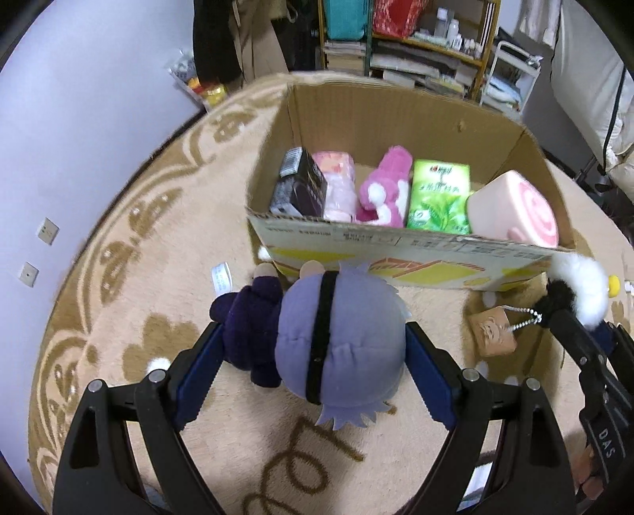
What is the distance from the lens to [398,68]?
74.6 cm

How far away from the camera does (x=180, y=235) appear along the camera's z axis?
0.251 metres

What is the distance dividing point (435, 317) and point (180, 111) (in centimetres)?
129.9

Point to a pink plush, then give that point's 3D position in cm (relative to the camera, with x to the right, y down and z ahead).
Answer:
(386,194), at (6.0, -5.2, 18.8)

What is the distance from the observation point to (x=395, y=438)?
162 mm

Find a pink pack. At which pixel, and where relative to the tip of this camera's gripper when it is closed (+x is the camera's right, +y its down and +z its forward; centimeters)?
(337, 190), offset (2.2, -9.8, 9.1)

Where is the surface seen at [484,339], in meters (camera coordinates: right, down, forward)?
(0.155, 0.073, 0.173)

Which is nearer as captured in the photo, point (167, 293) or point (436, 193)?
point (436, 193)

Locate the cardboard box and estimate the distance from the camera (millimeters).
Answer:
[396, 245], 140 millimeters

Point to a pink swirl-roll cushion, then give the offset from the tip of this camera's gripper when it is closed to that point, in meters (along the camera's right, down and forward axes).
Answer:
(515, 210), offset (0.131, -0.066, -0.015)

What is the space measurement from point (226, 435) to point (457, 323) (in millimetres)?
239

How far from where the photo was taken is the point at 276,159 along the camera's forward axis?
0.567 feet

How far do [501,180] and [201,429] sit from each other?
317mm

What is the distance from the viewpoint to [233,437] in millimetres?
167

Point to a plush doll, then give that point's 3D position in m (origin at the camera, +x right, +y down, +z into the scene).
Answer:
[337,345], at (0.009, 0.033, 0.090)

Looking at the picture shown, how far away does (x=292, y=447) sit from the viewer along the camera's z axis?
16.4cm

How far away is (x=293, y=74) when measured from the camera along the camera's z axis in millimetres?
448

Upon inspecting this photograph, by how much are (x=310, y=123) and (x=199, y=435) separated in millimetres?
322

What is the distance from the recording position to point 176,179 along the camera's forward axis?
1.016ft

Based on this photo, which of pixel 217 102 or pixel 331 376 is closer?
pixel 331 376

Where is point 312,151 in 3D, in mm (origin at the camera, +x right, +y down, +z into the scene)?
(-2, -119, 254)

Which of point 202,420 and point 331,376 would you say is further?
point 202,420

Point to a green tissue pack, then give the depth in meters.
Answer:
(439,198), 0.174 meters
